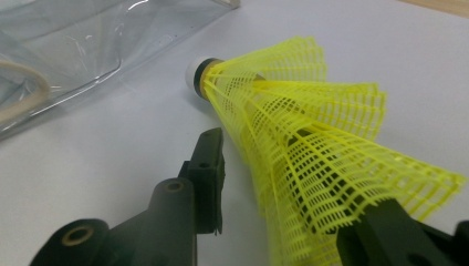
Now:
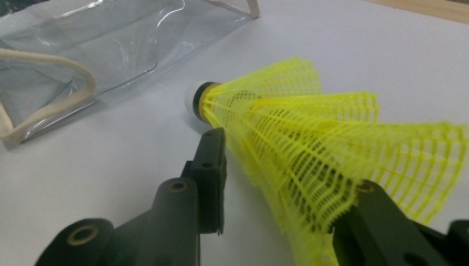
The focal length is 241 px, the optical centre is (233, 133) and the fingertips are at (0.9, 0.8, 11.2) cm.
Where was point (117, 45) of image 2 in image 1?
[73, 43]
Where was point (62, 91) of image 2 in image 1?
[14, 92]
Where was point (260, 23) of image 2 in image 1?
[241, 14]
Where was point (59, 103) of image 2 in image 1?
[7, 110]
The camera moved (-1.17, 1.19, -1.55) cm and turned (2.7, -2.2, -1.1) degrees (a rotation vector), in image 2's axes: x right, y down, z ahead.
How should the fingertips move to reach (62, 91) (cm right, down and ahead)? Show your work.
Match in image 1: (14, 92)
Lens distortion: small
Without the rotation = (14, 92) rotated by (-2.7, 2.2, 1.1) degrees = (32, 101)
Disparity in x = 32 - 62 = -30 px
Pixels from centre = 32 - 233 = -201 px
Depth = (focal length * move right - pixels from centre * move ahead) / disparity = (241 * (-1.17) - (-201) * (-1.55)) / (-30) = (-281.97 - 311.55) / (-30) = -593.52 / (-30) = 19.8 cm
Right of the camera: about -14.2 cm
Down from the camera: about -3.5 cm
From the fingertips = (right, down, depth) - fingertips = (-14.2, -3.5, 19.8) - (0.9, 0.8, 11.2) = (-15.1, -4.3, 8.6) cm
Is that point where the fingertips would close? no
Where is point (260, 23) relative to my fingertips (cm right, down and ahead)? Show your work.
Match in image 1: (241, 14)
Lens distortion: small
Without the rotation = (241, 14) rotated by (-2.7, 2.2, 1.1) degrees = (252, 28)
Disparity in x = 252 - 260 = -8 px, too small to triangulate
Depth: about 24.7 cm
Right of the camera = (x - centre x) * depth / focal length = (260 - 233) * 24.7 / 241 = 2.8 cm
Down from the camera = (y - centre y) * depth / focal length = (23 - 133) * 24.7 / 241 = -11.3 cm
From the fingertips = (right, down, depth) - fingertips = (2.8, -11.3, 24.7) - (0.9, 0.8, 11.2) = (1.9, -12.1, 13.5) cm
Is that point where the fingertips would close? no
